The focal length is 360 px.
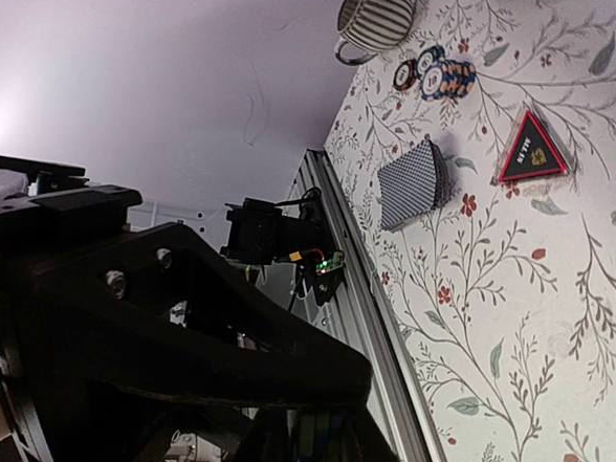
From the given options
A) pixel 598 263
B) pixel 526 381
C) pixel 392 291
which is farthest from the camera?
pixel 392 291

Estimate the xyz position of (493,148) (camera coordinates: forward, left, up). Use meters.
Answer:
(0.251, -0.147, 0.065)

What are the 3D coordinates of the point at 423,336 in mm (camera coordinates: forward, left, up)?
(294, -102, -93)

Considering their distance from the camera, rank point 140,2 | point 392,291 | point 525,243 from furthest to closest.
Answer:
1. point 140,2
2. point 392,291
3. point 525,243

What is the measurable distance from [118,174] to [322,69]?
44.6cm

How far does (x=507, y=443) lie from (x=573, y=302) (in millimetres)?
104

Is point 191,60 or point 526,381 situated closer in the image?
point 526,381

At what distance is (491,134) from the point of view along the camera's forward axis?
25.5 centimetres

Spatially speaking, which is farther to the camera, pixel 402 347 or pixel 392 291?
pixel 392 291

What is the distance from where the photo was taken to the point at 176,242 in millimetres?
102

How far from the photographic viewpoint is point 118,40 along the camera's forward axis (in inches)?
18.99

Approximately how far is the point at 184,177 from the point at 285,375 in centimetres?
67.1

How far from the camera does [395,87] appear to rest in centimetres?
39.7

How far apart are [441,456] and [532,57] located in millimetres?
322

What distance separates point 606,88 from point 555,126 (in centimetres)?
4.7

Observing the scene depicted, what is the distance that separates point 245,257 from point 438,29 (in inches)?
14.29

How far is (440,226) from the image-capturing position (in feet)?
0.988

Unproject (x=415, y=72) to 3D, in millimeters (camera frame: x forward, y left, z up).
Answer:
(367, -122, 180)

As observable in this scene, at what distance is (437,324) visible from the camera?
28.1 centimetres

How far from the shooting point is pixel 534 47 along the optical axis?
0.213 meters

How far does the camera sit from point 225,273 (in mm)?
102

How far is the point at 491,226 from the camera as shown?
0.244 m

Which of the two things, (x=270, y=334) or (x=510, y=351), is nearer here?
(x=270, y=334)
